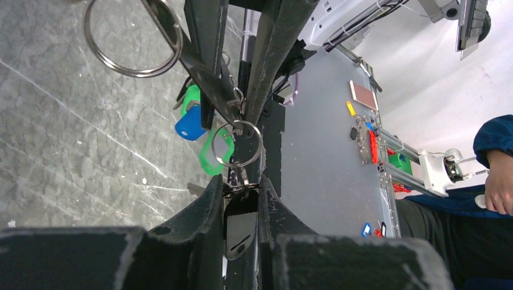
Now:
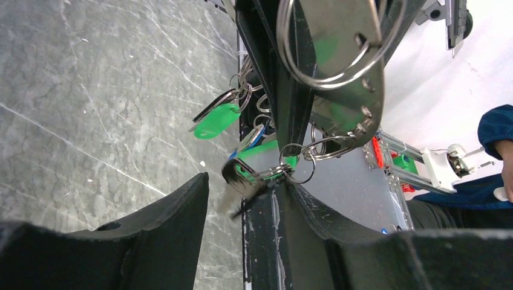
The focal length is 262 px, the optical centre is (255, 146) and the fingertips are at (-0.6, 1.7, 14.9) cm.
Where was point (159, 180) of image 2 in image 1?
[148, 150]
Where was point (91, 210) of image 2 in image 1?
[78, 171]
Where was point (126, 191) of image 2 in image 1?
[114, 156]
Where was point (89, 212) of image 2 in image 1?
[76, 173]
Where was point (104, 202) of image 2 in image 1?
[92, 165]
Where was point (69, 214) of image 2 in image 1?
[56, 172]
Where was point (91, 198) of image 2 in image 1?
[79, 159]
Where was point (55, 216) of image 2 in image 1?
[43, 172]
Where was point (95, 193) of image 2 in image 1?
[83, 155]
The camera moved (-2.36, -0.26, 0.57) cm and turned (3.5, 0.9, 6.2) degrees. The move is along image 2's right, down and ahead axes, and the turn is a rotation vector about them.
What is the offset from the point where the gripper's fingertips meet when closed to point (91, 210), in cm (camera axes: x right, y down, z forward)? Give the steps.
Match in image 1: (78, 171)
Lens distortion: small
Without the rotation = (78, 171) rotated by (-3.5, -0.9, -6.2) degrees = (75, 207)
Disparity in x = 75 − 91 = -16 px
Pixels from centre = 75 − 255 = -180 px
Depth = (focal length × move right − pixels from centre × move ahead) ÷ disparity = (262 × (-2.36) − (-180) × 0.57) ÷ (-16) = (-618.32 − (-102.6)) ÷ (-16) = -515.72 ÷ (-16) = 32.2 cm
Right of the camera ≈ -20.4 cm
Down from the camera ≈ 8.0 cm
From the fingertips = (right, down, depth) − fingertips = (-20.4, 8.0, 32.2) − (-0.6, 1.7, 14.9) = (-19.8, 6.3, 17.3) cm
Between the fingers? no
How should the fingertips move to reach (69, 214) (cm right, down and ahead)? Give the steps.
Match in image 1: (56, 172)
Lens distortion: small
Without the rotation = (56, 172) rotated by (-3.5, -0.9, -6.2) degrees = (52, 211)
Disparity in x = 52 − 69 = -17 px
Pixels from centre = 52 − 255 = -203 px
Depth = (focal length × move right − pixels from centre × move ahead) ÷ disparity = (262 × (-2.36) − (-203) × 0.57) ÷ (-17) = (-618.32 − (-115.71)) ÷ (-17) = -502.61 ÷ (-17) = 29.6 cm
Right of the camera ≈ -21.4 cm
Down from the camera ≈ 7.8 cm
From the fingertips = (right, down, depth) − fingertips = (-21.4, 7.8, 29.6) − (-0.6, 1.7, 14.9) = (-20.8, 6.1, 14.7) cm
Between the fingers? no
